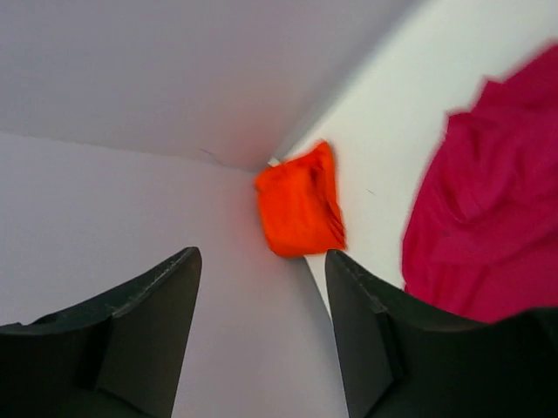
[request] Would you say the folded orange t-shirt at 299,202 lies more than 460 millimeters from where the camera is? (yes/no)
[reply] yes
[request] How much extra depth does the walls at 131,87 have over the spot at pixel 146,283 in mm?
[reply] 411 millimeters
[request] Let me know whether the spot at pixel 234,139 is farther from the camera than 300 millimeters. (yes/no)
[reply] yes
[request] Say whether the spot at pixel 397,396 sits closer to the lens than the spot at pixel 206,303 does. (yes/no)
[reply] yes
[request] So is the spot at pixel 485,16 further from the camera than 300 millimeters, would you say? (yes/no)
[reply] yes
